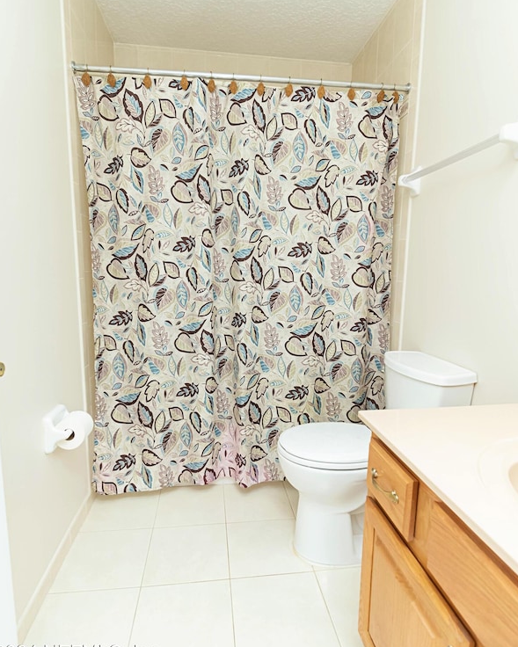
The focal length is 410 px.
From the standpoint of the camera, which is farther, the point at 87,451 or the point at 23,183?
the point at 87,451

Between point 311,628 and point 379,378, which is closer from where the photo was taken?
point 311,628

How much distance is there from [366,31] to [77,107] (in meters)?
1.54

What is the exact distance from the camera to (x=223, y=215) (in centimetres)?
186

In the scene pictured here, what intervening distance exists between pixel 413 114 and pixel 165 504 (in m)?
2.08

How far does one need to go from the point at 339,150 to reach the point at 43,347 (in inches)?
57.2

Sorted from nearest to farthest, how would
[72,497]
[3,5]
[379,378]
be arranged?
[3,5]
[72,497]
[379,378]

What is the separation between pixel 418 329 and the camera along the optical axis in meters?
1.75

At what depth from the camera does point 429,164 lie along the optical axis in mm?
1670

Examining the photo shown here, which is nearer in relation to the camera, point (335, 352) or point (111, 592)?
point (111, 592)

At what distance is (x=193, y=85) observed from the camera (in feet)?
5.67

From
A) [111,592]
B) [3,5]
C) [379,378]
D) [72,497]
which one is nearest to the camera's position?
[3,5]

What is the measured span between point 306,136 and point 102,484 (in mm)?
1827

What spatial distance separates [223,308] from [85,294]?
61 centimetres

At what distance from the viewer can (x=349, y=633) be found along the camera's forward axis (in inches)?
49.2

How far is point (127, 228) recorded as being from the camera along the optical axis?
179 cm

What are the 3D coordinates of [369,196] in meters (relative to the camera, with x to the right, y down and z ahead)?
(0.50, -0.57, 1.87)

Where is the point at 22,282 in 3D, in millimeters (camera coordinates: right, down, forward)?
(-725, -125, 1264)

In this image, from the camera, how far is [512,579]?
1.75 ft

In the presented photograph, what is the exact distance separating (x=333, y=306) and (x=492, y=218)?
783 millimetres

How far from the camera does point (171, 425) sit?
1929 millimetres

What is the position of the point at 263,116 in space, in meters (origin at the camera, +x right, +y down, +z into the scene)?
(0.02, -0.89, 1.79)

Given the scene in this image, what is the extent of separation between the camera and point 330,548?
5.02 ft
